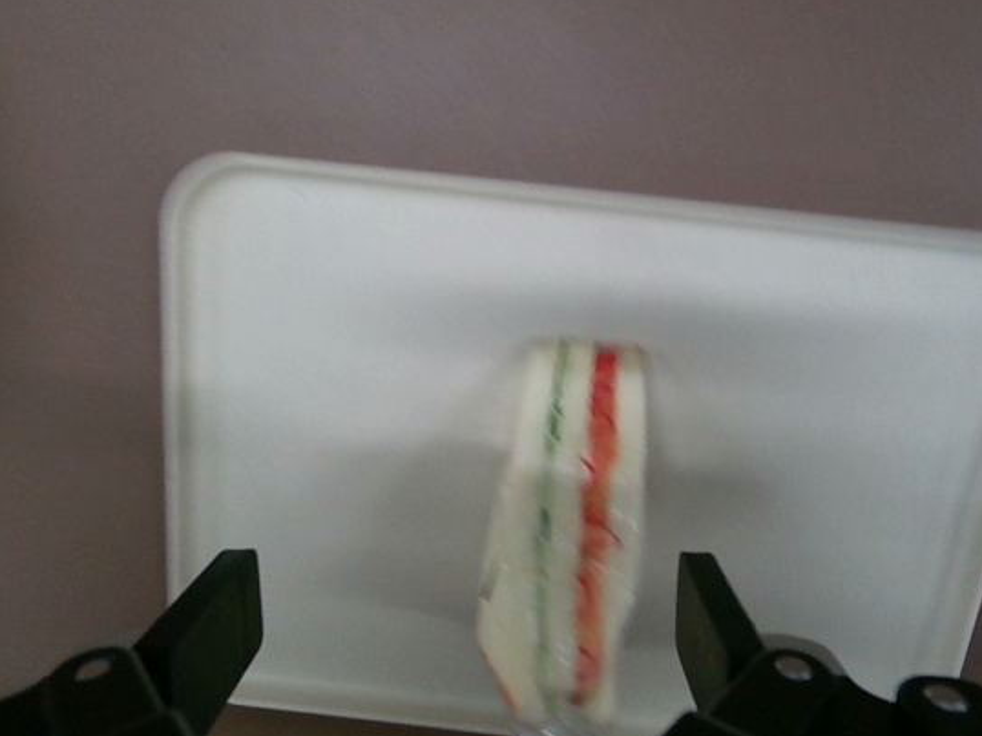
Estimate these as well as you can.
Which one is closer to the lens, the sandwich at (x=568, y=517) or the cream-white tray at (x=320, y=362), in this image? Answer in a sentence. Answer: Depth-wise, of the sandwich at (x=568, y=517) and the cream-white tray at (x=320, y=362), the nearer is the sandwich.
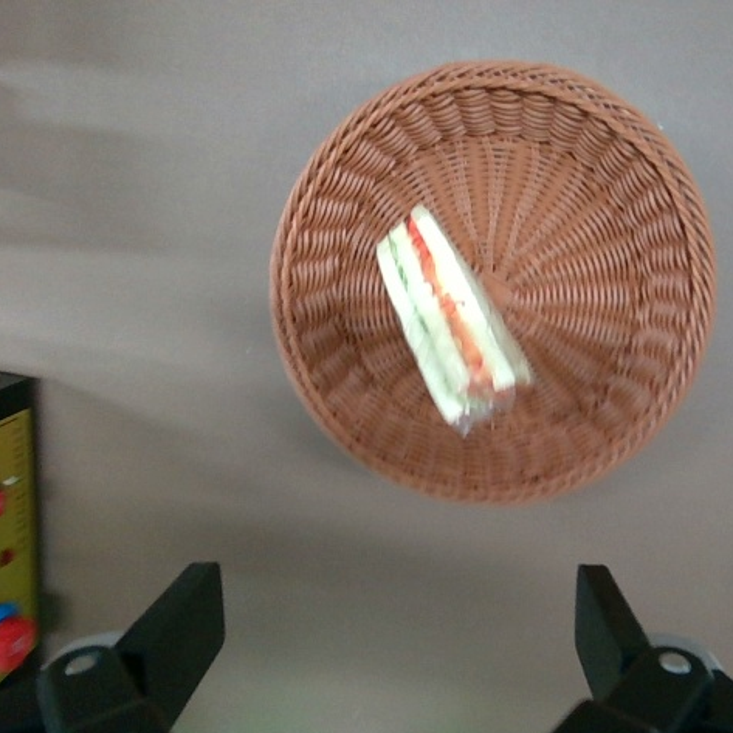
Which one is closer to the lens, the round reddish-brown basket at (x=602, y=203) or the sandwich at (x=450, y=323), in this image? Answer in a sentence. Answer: Depth-wise, of the round reddish-brown basket at (x=602, y=203) and the sandwich at (x=450, y=323), the nearer is the sandwich.
